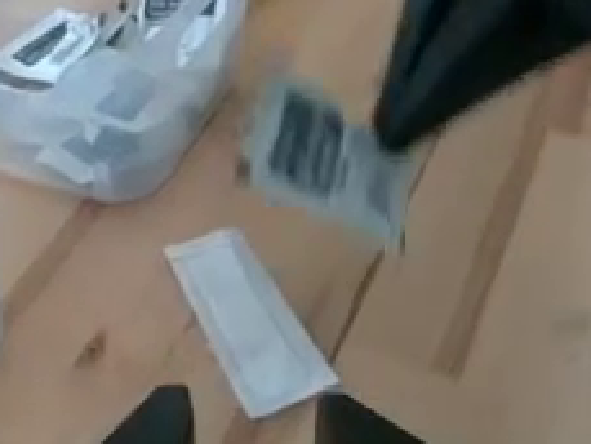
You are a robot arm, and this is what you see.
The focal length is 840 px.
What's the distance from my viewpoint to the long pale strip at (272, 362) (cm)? 30.6 centimeters
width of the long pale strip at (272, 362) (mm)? 32 millimeters
